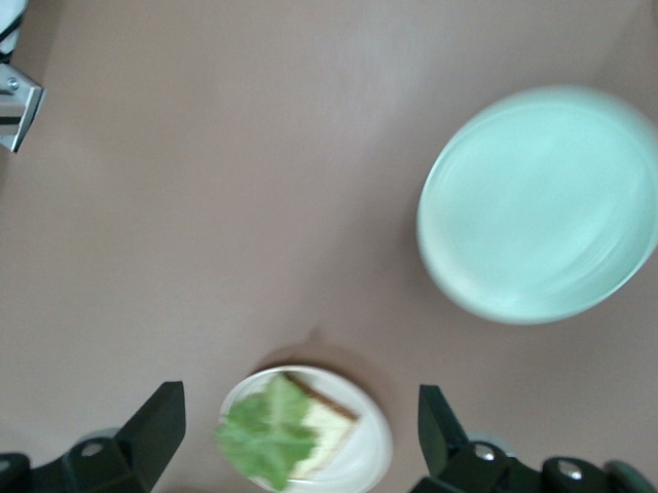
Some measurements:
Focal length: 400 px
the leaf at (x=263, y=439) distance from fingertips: 34.2 cm
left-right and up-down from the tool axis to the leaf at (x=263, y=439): 6.5 cm to the left and 19.4 cm down
